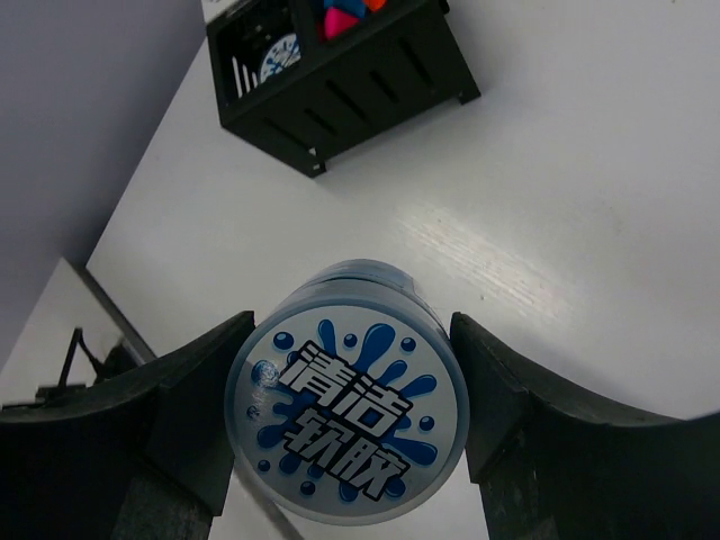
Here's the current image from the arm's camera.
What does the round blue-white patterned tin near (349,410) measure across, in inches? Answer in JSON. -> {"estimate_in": 2.4}
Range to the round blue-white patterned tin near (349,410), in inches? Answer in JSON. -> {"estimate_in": 4.3}
